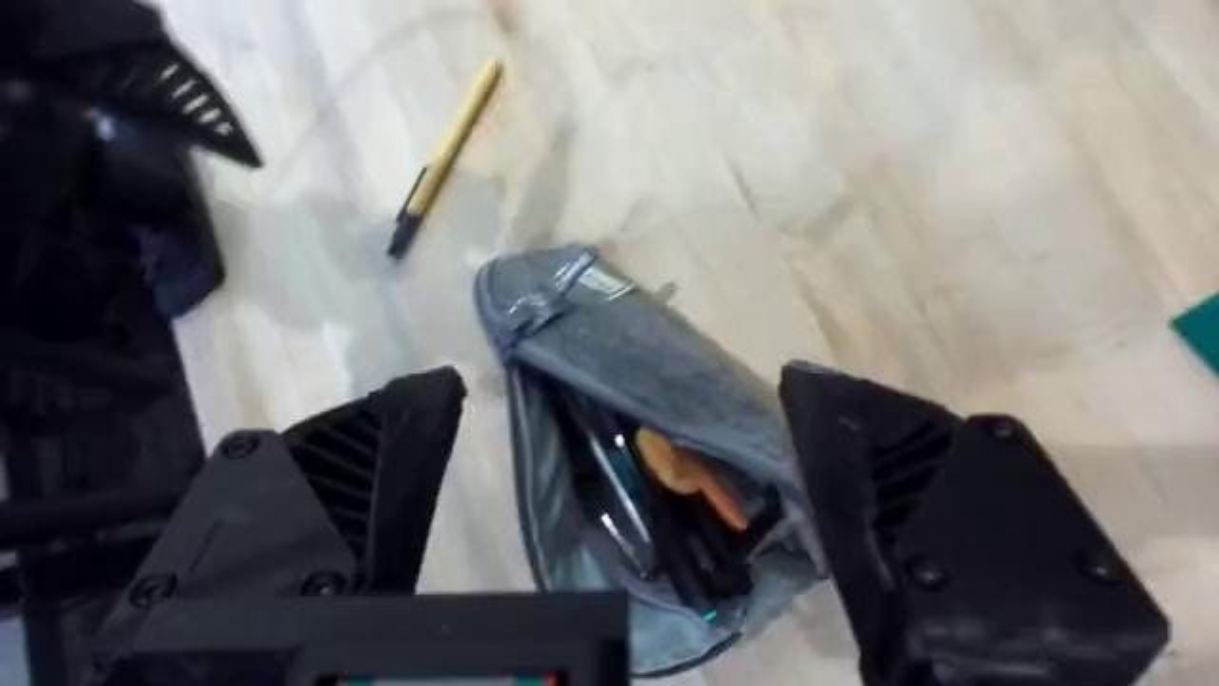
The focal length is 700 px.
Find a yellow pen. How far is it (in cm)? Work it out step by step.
Position in the image: (444, 157)
Edge pixels: (389, 256), (497, 59)
Span in the image = √((497 - 389)² + (256 - 59)²) = 225 px
Physical span ≈ 14.8 cm
Depth = focal length · physical span / span in the image = 700 · 14.8 / 225 = 46.0 cm
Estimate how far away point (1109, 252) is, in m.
0.307
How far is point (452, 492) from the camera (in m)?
0.442
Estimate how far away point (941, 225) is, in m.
0.336
